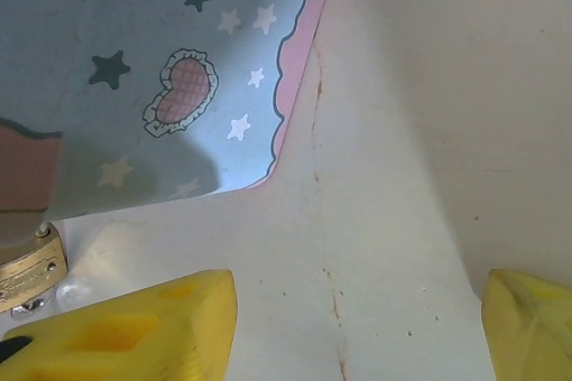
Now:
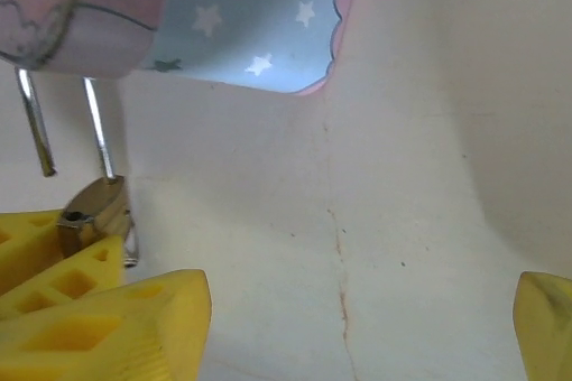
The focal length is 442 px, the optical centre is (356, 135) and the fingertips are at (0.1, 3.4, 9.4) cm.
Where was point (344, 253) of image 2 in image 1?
[343, 317]
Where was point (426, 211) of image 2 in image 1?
[434, 276]
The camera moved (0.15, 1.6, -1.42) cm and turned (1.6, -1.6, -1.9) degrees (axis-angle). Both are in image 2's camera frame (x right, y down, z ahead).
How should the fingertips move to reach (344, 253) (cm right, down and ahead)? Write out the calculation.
Match in image 1: (343, 317)
Lens distortion: small
Corrected for the turn = (343, 317) rotated by (-1.6, 1.6, 1.9) degrees = (349, 331)
Disparity in y = 331 - 253 = 78 px
Pixels from centre = 331 - 135 = 196 px
Depth = (focal length · move down - pixels from centre · move ahead) / disparity = (442 · 1.6 - 196 · (-1.42)) / 78 = (707.2 - (-278.32)) / 78 = 985.52 / 78 = 12.6 cm
Right of the camera = (x - centre x) · depth / focal length = (344 - 356) · 12.6 / 442 = -0.3 cm
Down from the camera = (y - centre y) · depth / focal length = (253 - 135) · 12.6 / 442 = 3.4 cm
From the fingertips = (right, down, depth) - fingertips = (-0.3, 3.4, 12.6) - (0.1, 3.4, 9.4) = (-0.4, 0.0, 3.2) cm
Would closing now pinch that exact spot? no
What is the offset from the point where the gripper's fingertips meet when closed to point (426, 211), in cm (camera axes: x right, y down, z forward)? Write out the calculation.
Match in image 1: (434, 276)
Lens distortion: small
Corrected for the turn = (434, 276) rotated by (-1.6, 1.6, 1.9) degrees = (443, 293)
Disparity in y = 293 - 211 = 82 px
Pixels from centre = 293 - 135 = 158 px
Depth = (focal length · move down - pixels from centre · move ahead) / disparity = (442 · 1.6 - 158 · (-1.42)) / 82 = (707.2 - (-224.36)) / 82 = 931.56 / 82 = 11.4 cm
Right of the camera = (x - centre x) · depth / focal length = (426 - 356) · 11.4 / 442 = 1.8 cm
Down from the camera = (y - centre y) · depth / focal length = (211 - 135) · 11.4 / 442 = 2.0 cm
From the fingertips = (right, down, depth) - fingertips = (1.8, 2.0, 11.4) - (0.1, 3.4, 9.4) = (1.7, -1.4, 2.0) cm
Would closing now pinch that exact spot? no
